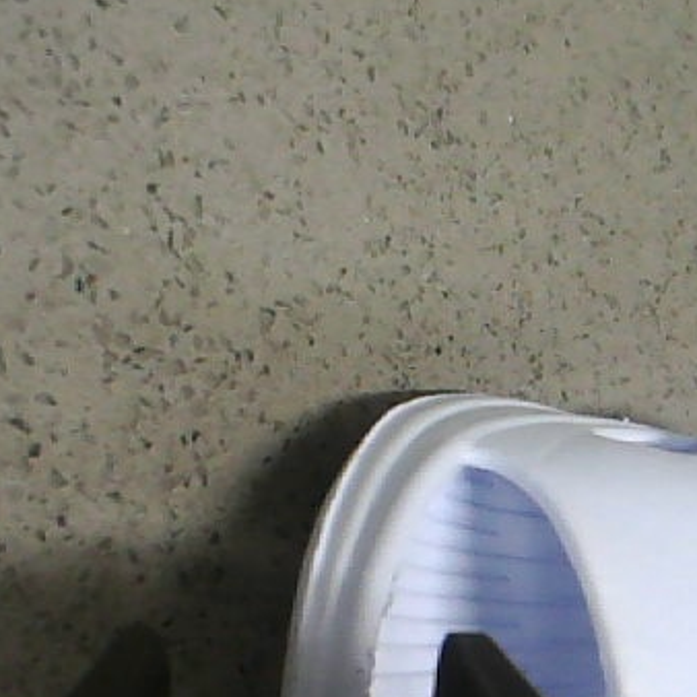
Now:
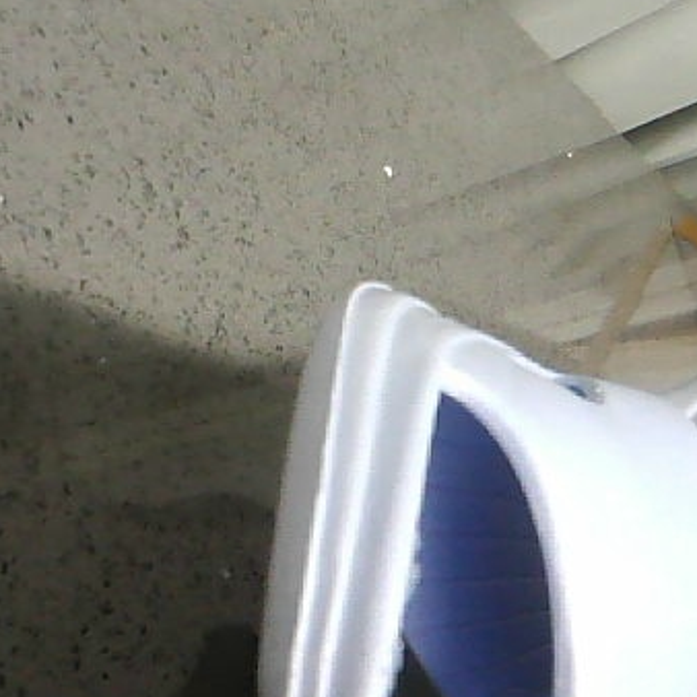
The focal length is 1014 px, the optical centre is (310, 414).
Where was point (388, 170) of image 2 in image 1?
out of view
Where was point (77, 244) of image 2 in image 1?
[572, 162]
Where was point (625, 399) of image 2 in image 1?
moved
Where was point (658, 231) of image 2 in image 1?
out of view
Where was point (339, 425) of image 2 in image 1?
moved
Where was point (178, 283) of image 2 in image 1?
[659, 204]
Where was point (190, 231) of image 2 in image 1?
[671, 153]
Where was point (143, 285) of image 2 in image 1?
[628, 205]
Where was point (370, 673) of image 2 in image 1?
moved
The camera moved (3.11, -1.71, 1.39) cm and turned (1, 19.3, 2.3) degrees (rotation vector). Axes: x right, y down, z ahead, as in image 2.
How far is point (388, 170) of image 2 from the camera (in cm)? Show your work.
Match in image 1: out of view, so can't triangulate
Depth by eye ≈ 40.9 cm
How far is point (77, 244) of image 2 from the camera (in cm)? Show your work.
Match in image 1: (572, 162)
Lens distortion: small
Corrected for the turn = (572, 162) rotated by (-1, -19.3, -2.3) degrees = (215, 184)
Shift in x = 215 − 77 = 138 px
Pixels from centre = 215 − 310 = -95 px
Depth = (focal length × move right − pixels from centre × move ahead) ÷ shift = (1014 × 3.11 − (-95) × 1.39) ÷ 138 = (3153.54 − (-132.05)) ÷ 138 = 3285.59 ÷ 138 = 23.8 cm
